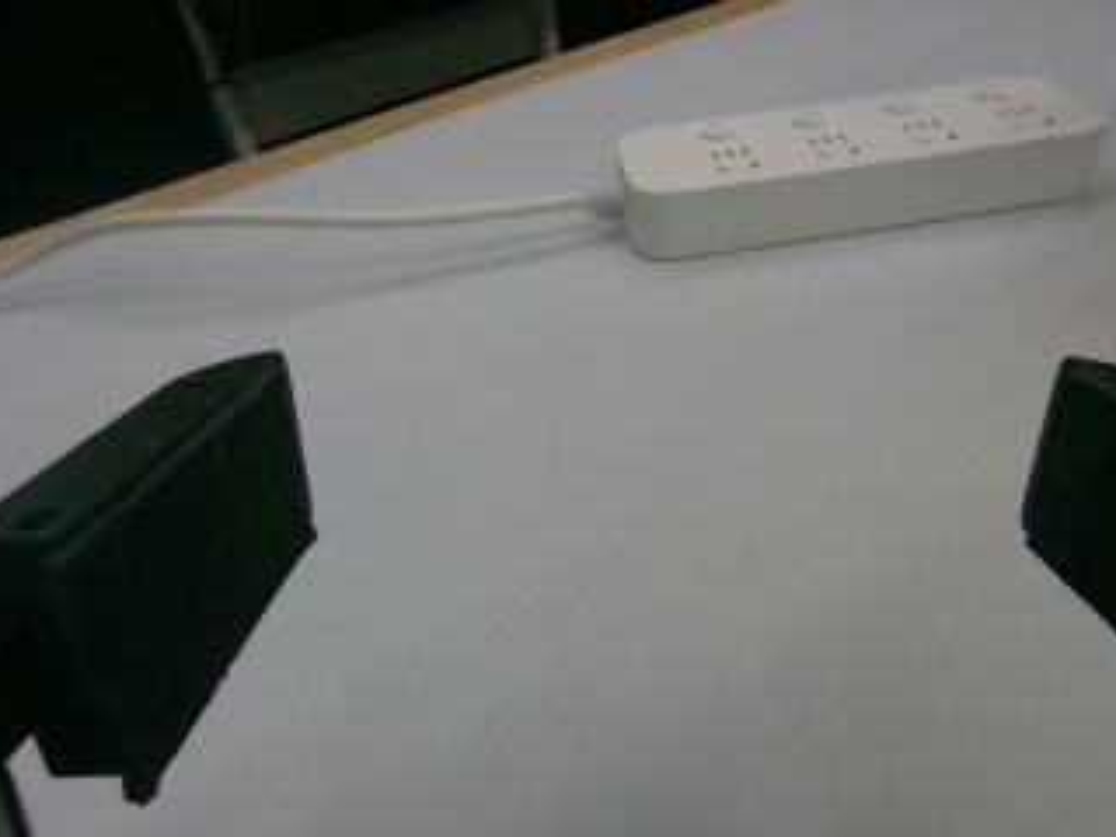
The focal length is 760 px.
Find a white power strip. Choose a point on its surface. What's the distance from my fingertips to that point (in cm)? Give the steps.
Where the fingertips would meet: at (678, 432), depth ≈ 11.2 cm
White power strip: at (901, 158), depth ≈ 30.2 cm
Forward = object depth - fingertip depth = 30.2 - 11.2 = 19.0 cm
Right of the fingertips ≈ 10.7 cm
Down from the fingertips ≈ -10.6 cm
Distance = √(forward² + right² + down²) = √(19.0² + 10.7² + (-10.6)²) = 24.2 cm
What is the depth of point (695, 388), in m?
0.26
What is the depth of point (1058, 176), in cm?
31.5
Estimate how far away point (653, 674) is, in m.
0.18
